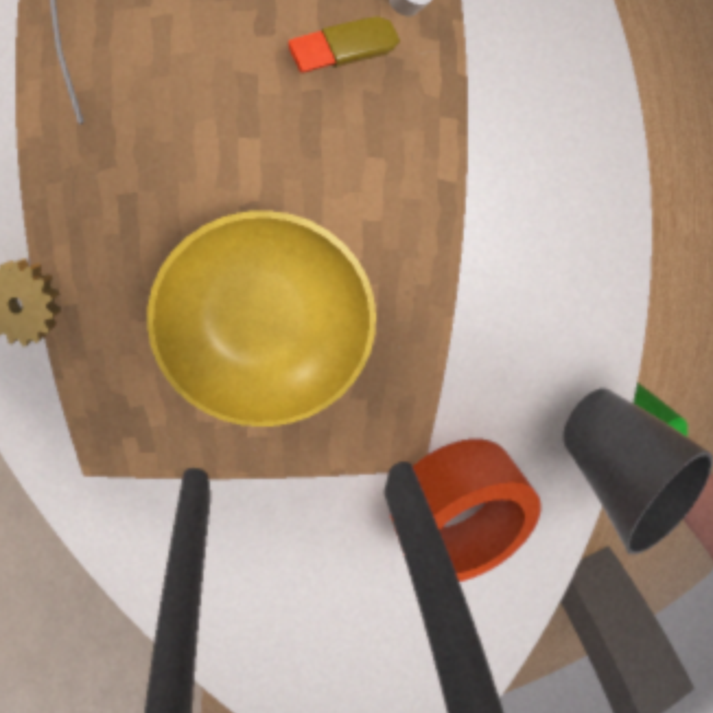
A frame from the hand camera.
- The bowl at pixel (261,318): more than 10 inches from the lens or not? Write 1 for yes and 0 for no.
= 0
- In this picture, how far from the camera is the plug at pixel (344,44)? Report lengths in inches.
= 6
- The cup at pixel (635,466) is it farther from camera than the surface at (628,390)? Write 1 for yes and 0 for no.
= 0
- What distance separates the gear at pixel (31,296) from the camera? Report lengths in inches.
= 6
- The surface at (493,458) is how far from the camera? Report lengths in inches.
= 10
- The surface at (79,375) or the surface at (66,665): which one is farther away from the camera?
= surface at (66,665)
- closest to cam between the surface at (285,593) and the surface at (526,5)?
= surface at (526,5)
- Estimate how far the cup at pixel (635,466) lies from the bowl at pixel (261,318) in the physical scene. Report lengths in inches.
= 10
